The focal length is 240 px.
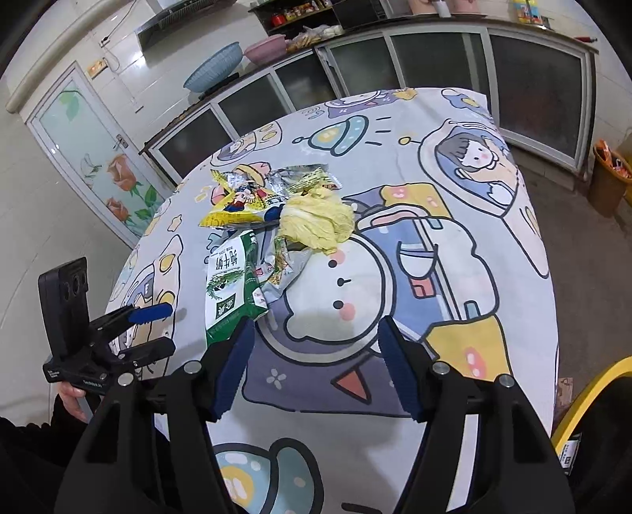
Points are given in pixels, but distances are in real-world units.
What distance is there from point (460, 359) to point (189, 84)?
1.98 m

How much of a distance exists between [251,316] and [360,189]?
0.22 metres

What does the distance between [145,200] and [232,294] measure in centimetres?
220.6

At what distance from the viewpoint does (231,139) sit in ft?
4.71

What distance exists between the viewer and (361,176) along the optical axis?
332mm

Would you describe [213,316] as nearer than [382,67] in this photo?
Yes

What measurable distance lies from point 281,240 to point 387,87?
1527 mm

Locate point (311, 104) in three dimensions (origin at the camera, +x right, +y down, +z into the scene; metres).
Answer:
(-0.035, -1.186, 1.619)

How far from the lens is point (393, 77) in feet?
3.68

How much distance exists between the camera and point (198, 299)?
0.31 metres

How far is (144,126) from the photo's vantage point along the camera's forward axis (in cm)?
142.2

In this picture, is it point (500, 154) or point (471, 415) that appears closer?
point (471, 415)

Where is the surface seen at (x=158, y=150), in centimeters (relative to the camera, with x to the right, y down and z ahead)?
(-99.7, -67.1, 118.9)

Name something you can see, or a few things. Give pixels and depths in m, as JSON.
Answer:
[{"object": "yellow wad", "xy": [316, 222], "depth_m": 0.278}]

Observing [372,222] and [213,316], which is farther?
[372,222]

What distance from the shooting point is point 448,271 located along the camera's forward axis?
200mm

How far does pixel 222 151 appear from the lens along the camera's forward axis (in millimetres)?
681

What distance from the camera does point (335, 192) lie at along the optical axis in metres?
0.33
